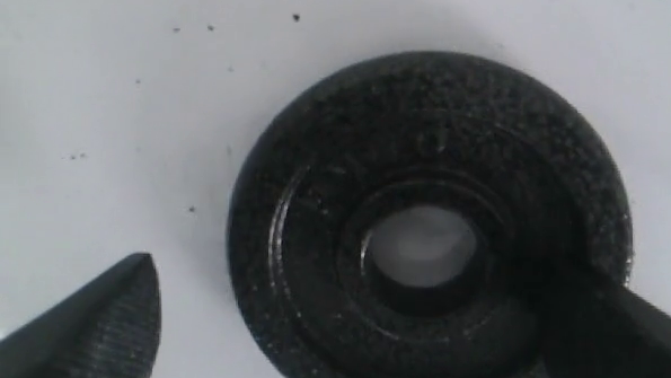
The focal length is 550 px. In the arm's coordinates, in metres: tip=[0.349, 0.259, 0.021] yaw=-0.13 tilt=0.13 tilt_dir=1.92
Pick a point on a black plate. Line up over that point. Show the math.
Black plate: at (306, 236)
Where the gripper would land: (357, 281)
Error right in the image ≈ -0.011 m
Error up in the image ≈ 0.010 m
Image right, in the arm's axes = (cos(yaw), sin(yaw)) = (cos(-0.13), sin(-0.13)) = (0.992, -0.130)
Image up, in the arm's axes = (-sin(yaw), cos(yaw)) = (0.130, 0.992)
Move = error right × image right + error up × image up = -0.011 × (0.992, -0.130) + 0.010 × (0.130, 0.992) = (-0.010, 0.011) m
Goal = tip + move = (0.349, 0.259) + (-0.010, 0.011) = (0.339, 0.270) m
Length of the move = √((-0.010)² + 0.011²) = 0.015 m
Lined up before the move (within 0.02 m)? 0.015 < 0.02, so yes
